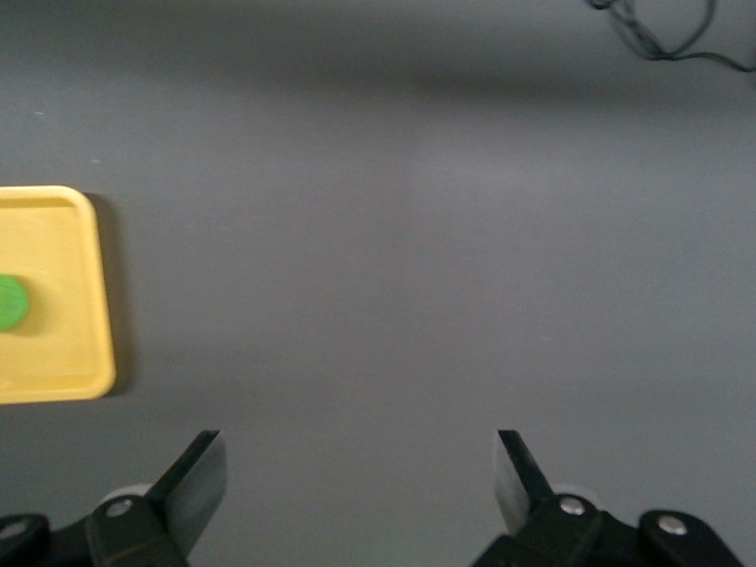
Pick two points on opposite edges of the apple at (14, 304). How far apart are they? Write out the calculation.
Real size ≈ 5.9 cm
Endpoints: (14, 279), (14, 326)
Size in the image = 326 − 279 = 47 px
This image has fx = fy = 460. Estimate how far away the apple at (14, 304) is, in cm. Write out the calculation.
Depth = focal length × real size / size in the image = 460 × 5.9 / 47 = 57.7 cm
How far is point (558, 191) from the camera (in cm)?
60.4
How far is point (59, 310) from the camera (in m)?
0.58
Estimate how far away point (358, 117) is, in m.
0.57
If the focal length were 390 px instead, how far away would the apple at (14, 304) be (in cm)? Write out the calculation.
Depth = focal length × real size / size in the image = 390 × 5.9 / 47 = 49.0 cm
